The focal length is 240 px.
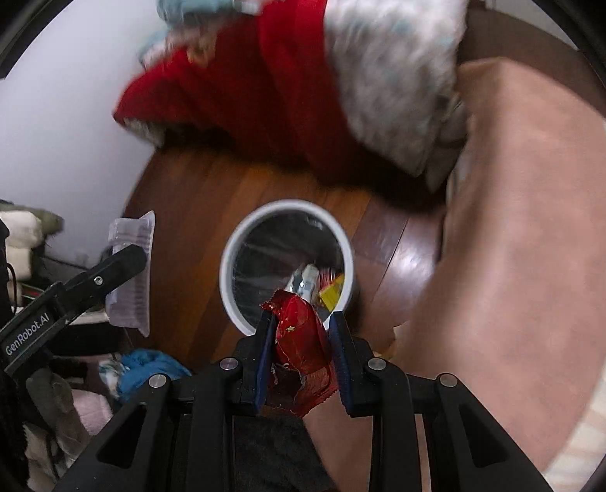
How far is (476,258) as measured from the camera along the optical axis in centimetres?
14.7

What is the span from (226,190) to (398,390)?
36.22 inches

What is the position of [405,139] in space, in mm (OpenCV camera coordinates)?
(182, -192, 369)

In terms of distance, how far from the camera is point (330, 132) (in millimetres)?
478

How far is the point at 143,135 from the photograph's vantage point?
1.06m

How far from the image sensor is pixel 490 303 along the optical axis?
0.13m

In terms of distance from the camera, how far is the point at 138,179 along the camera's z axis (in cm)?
120.4

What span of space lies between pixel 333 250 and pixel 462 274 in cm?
35.4

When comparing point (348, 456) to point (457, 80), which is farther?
point (457, 80)

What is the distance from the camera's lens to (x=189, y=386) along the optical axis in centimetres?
6.4

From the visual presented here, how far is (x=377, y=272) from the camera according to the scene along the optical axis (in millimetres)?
580

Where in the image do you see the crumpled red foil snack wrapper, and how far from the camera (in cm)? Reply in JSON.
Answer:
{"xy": [302, 350], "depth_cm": 9.2}

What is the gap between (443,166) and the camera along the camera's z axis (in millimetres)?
443

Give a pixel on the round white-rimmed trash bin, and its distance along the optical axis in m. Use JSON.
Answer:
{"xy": [287, 265], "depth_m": 0.570}

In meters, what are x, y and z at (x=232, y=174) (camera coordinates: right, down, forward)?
(-0.276, -0.283, 0.892)

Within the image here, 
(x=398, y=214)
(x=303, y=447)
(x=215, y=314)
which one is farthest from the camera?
(x=215, y=314)

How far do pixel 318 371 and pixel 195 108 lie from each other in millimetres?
841

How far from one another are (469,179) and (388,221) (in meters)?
0.38

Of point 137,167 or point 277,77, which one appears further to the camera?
point 137,167
